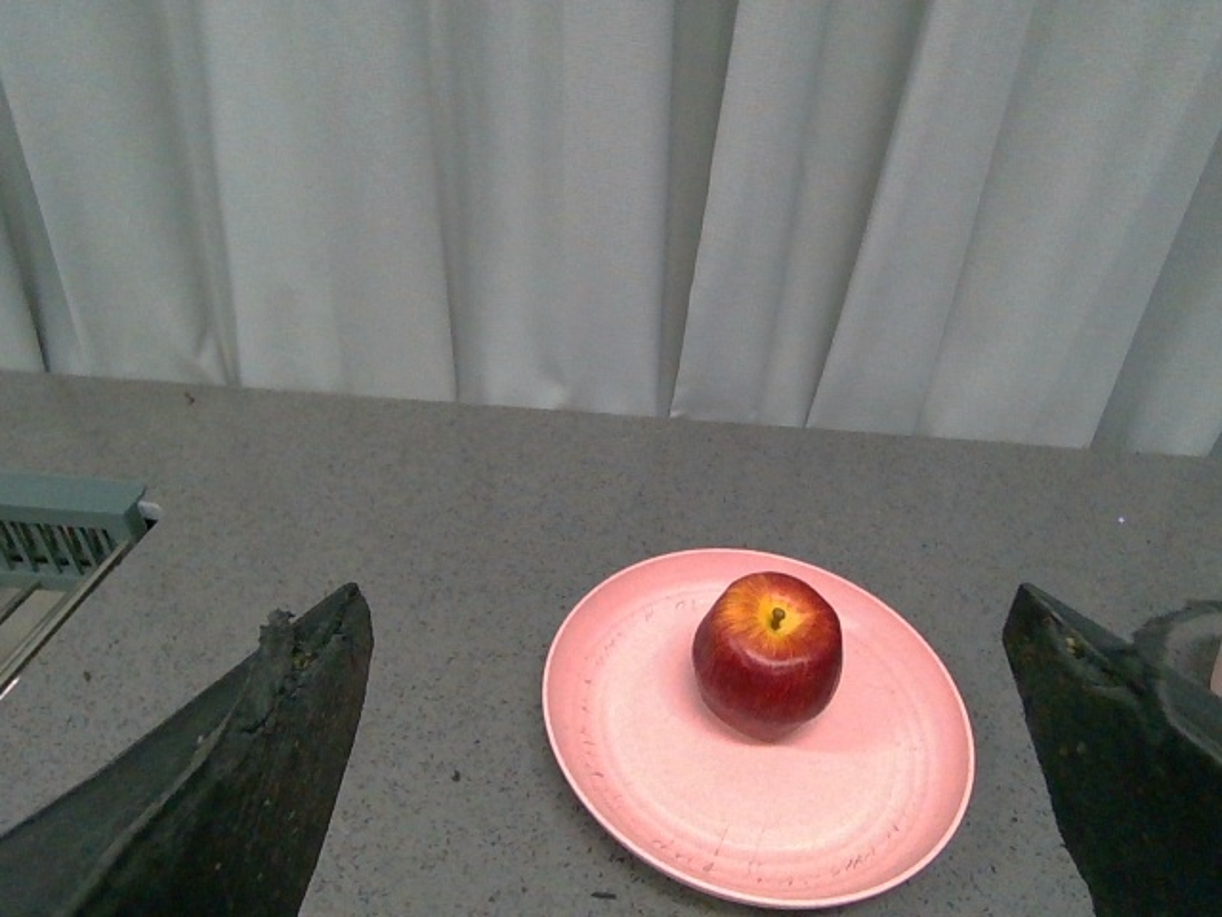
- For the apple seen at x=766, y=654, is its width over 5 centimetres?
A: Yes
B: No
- A: Yes
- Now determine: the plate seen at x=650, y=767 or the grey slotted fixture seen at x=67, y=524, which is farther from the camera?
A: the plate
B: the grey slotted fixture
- B: the grey slotted fixture
